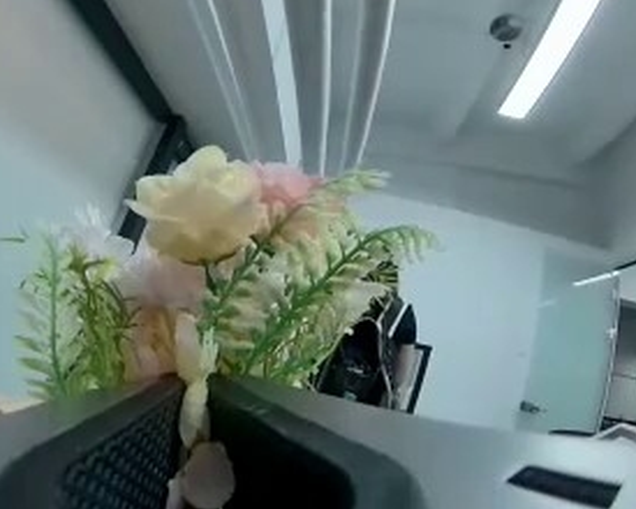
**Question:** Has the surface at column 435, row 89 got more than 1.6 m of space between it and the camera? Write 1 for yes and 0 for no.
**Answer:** 1

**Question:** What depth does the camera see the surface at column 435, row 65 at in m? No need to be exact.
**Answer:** 2.8 m

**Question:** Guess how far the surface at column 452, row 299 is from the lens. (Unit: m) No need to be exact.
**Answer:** 3.2 m

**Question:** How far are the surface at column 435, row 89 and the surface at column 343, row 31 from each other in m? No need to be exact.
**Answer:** 1.1 m

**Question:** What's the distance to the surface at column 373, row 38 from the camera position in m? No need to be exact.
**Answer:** 1.1 m

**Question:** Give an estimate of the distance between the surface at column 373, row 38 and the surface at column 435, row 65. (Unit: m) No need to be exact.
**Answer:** 2.1 m

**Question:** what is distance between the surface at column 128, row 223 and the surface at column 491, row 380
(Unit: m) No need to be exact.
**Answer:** 3.1 m

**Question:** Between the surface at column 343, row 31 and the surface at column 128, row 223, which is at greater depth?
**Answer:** The surface at column 343, row 31

